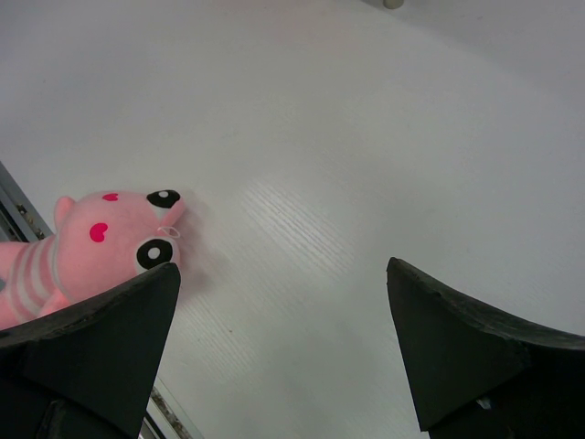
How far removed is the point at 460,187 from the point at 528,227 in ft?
0.220

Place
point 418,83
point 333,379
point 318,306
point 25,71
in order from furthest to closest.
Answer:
point 25,71 → point 418,83 → point 318,306 → point 333,379

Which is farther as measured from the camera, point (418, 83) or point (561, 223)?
point (418, 83)

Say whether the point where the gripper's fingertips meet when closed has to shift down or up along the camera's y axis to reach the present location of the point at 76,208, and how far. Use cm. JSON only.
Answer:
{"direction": "up", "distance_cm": 3.1}

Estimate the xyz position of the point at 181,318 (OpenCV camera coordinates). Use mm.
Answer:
(-109, 93, 348)

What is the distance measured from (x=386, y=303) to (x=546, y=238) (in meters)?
0.151

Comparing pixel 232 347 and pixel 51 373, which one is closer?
pixel 51 373

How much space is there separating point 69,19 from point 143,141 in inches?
10.26

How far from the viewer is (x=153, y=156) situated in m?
0.413

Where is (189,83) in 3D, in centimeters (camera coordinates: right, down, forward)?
(-12.7, -16.8, 43.7)

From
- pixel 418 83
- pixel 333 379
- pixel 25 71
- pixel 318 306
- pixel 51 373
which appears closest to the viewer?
pixel 51 373

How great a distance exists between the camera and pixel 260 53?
0.432m

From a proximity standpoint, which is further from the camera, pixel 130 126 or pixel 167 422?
pixel 130 126

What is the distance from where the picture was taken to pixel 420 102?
0.375 m

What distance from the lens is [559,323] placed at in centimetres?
29.1

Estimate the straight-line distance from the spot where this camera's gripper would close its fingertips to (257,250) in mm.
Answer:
209

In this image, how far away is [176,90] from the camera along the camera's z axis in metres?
0.437

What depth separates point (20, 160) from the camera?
44.7 cm

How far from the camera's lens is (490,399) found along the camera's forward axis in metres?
0.071

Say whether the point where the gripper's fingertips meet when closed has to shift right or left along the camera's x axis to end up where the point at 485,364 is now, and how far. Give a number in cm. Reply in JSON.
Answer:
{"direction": "right", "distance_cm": 4.4}

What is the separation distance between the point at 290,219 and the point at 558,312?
24.3cm

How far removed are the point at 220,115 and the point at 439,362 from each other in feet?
1.237

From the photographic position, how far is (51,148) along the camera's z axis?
44.4 centimetres

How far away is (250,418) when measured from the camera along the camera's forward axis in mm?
310

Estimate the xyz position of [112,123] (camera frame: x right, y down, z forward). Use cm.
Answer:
(-22.2, -12.1, 43.9)

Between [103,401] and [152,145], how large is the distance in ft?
1.222

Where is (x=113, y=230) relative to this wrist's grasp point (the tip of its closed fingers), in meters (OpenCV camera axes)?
(-0.144, -0.013, 0.149)
